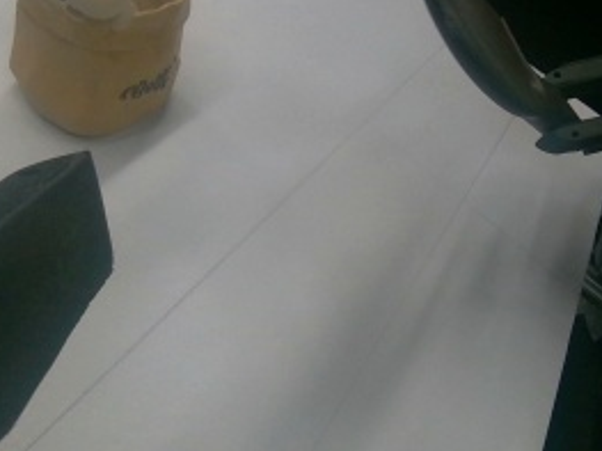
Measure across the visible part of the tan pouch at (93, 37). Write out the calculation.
Physical size ~ 7.7 cm
Edge pixels: (14, 37), (179, 37)
Apparent size = 179 - 14 = 165 px
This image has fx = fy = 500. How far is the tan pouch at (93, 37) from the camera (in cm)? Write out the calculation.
Depth = focal length * physical size / apparent size = 500 * 7.7 / 165 = 23.3 cm
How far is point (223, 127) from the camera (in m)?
0.31
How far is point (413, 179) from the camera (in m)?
0.35
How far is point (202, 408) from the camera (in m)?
0.22
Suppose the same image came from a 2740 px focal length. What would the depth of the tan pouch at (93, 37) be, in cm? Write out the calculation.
Depth = focal length * physical size / apparent size = 2740 * 7.7 / 165 = 127.9 cm
